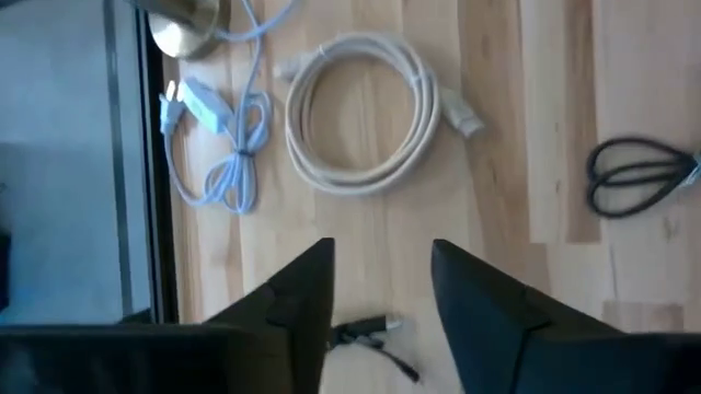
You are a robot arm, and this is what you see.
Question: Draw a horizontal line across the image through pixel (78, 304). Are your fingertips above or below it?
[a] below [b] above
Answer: [b] above

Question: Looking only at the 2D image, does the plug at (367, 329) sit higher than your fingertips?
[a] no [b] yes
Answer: [a] no

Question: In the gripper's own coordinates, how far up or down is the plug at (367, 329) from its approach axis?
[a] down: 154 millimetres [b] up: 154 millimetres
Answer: [a] down: 154 millimetres

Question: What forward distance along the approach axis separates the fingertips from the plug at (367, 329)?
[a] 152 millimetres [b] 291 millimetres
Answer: [a] 152 millimetres

